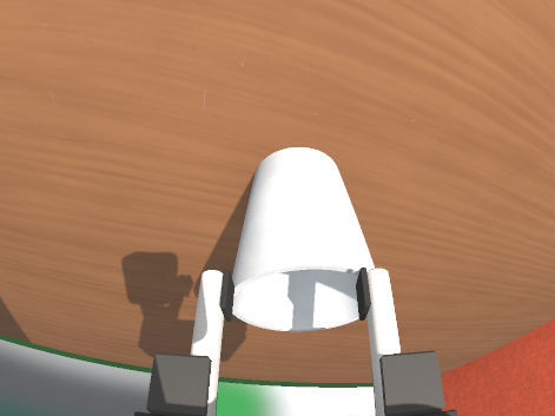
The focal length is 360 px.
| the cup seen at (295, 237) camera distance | 145 millimetres |
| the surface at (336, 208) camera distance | 163 millimetres |
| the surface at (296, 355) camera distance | 495 millimetres |
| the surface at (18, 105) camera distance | 159 millimetres |
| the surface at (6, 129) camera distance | 170 millimetres |
